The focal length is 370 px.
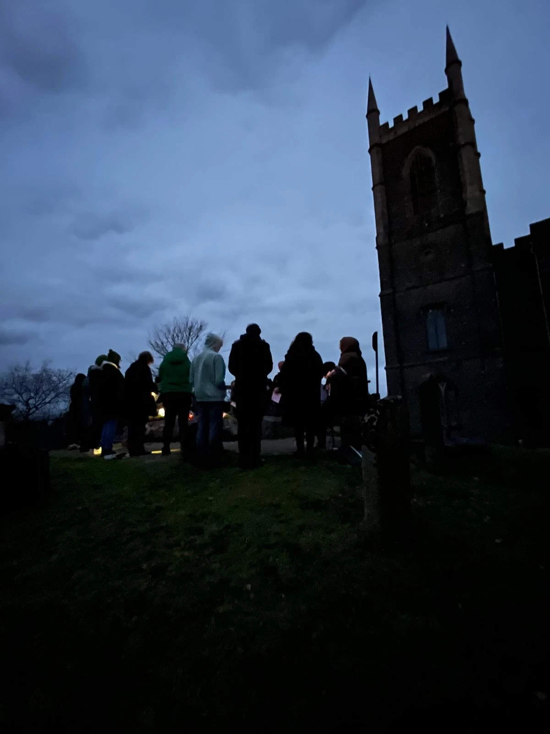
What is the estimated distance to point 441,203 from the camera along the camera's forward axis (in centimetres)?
1833

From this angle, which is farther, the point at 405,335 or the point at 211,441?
the point at 405,335

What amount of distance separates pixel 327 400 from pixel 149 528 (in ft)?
10.4

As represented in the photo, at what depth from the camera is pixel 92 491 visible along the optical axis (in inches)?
180

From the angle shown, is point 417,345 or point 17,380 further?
point 17,380

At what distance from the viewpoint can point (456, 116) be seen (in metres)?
18.3

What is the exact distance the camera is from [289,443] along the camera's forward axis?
28.1 feet

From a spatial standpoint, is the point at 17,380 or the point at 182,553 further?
the point at 17,380

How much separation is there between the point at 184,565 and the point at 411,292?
59.1ft

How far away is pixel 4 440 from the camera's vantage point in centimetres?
468

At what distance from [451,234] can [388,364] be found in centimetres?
679

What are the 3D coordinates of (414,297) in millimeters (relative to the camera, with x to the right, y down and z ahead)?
(6848, -3385, 18328)

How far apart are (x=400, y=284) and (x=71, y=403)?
52.6 feet

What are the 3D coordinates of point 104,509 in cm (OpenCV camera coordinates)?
(-185, 154, 404)

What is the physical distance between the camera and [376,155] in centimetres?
2075

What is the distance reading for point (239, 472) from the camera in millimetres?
4988

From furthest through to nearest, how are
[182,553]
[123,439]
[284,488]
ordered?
[123,439]
[284,488]
[182,553]

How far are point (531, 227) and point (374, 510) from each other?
1724 cm

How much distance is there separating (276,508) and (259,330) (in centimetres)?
253

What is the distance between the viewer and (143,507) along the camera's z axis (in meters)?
4.05

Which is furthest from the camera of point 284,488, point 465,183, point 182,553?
point 465,183

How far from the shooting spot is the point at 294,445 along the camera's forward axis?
8.12 metres

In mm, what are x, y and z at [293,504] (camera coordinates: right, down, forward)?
(185, 1409, 3822)
